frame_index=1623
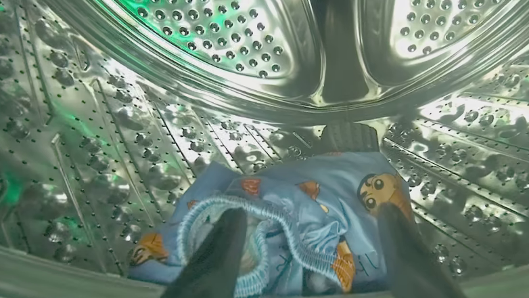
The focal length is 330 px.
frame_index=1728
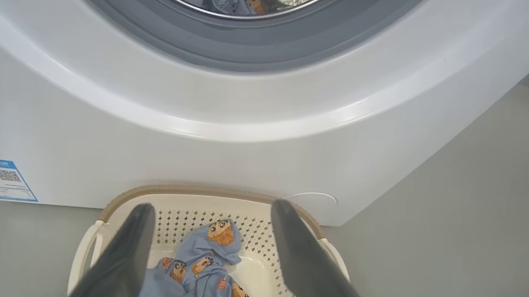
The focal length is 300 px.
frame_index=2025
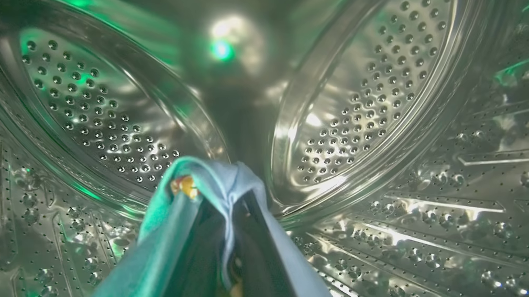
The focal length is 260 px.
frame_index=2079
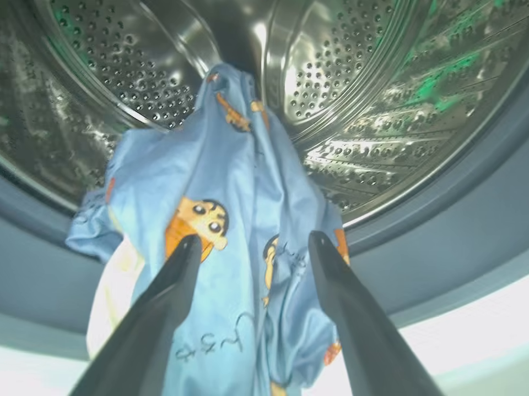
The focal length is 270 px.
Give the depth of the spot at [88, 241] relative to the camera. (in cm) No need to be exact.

~16 cm

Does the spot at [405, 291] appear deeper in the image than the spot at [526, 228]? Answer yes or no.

yes

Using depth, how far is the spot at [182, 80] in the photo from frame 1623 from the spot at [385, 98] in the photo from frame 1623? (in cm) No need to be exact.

~20 cm

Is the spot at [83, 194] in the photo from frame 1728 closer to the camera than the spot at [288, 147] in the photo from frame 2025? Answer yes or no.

no

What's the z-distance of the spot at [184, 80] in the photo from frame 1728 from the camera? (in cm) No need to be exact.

~27 cm

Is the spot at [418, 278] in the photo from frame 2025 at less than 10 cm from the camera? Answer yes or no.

no

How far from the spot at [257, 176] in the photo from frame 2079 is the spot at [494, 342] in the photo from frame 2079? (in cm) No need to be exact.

~19 cm

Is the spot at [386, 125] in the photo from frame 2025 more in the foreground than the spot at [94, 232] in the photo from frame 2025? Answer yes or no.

no

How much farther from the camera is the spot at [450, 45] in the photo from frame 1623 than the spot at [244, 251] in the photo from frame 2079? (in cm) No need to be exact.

14 cm

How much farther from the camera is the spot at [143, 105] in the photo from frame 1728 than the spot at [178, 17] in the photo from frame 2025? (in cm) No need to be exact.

7 cm

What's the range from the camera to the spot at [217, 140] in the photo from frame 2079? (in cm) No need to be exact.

~17 cm

